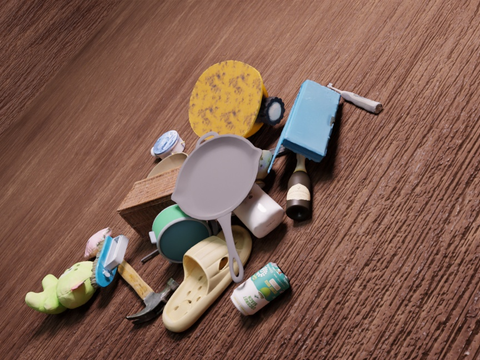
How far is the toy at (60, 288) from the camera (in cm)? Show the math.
Edges: (24, 301), (92, 274)
Real size across the line of sight ≈ 18.4 cm
Size in pixels = √((92 − 24)² + (301 − 274)²) = 73 px
Focal length ≈ 510 px
Depth = focal length × real size ÷ size in pixels = 510 × 18.4 ÷ 73 = 128.5 cm
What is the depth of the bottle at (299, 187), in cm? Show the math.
Edges: (298, 154), (298, 221)
Real size across the line of sight ≈ 13.7 cm
Size in pixels = 221 − 154 = 67 px
Depth = focal length × real size ÷ size in pixels = 510 × 13.7 ÷ 67 = 104.3 cm
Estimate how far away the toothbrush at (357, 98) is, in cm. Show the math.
Edges: (326, 86), (382, 109)
Real size across the line of sight ≈ 13.3 cm
Size in pixels = √((382 − 326)² + (109 − 86)²) = 61 px
Depth = focal length × real size ÷ size in pixels = 510 × 13.3 ÷ 61 = 111.2 cm
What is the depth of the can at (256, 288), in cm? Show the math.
Edges: (235, 307), (283, 271)
Real size across the line of sight ≈ 10.6 cm
Size in pixels = √((283 − 235)² + (307 − 271)²) = 60 px
Depth = focal length × real size ÷ size in pixels = 510 × 10.6 ÷ 60 = 90.1 cm
